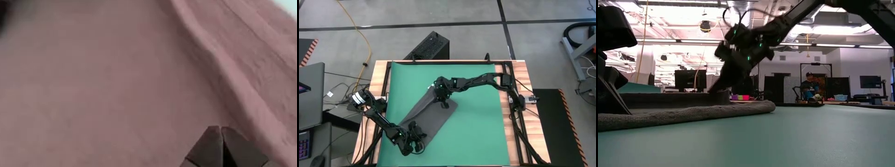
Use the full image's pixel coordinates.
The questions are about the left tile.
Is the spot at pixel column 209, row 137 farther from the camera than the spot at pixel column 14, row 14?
No
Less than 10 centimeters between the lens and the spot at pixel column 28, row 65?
No
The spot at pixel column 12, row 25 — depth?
24.5 centimeters
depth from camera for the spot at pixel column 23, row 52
23.5 centimeters
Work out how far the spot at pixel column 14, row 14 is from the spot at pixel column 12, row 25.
1.0 centimeters
